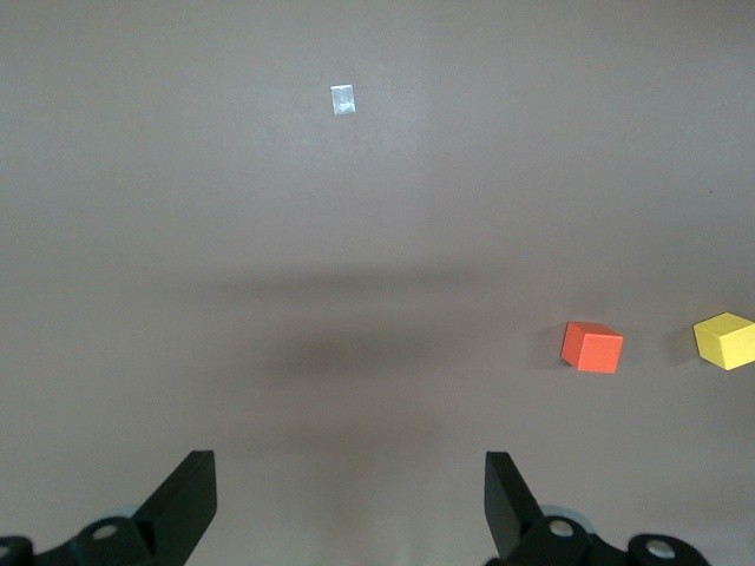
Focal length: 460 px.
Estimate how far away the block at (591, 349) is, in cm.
60.4
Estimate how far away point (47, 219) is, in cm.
51.9
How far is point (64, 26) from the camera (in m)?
0.476
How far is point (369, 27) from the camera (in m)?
0.496
